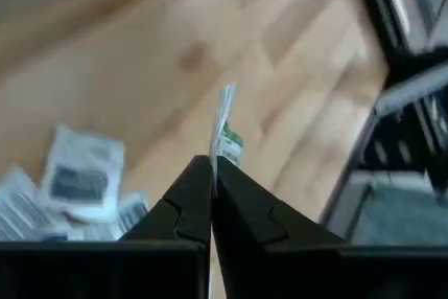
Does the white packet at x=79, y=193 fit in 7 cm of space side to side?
Yes
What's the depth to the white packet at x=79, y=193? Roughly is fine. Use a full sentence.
The distance from the camera to the white packet at x=79, y=193 is 22 cm.
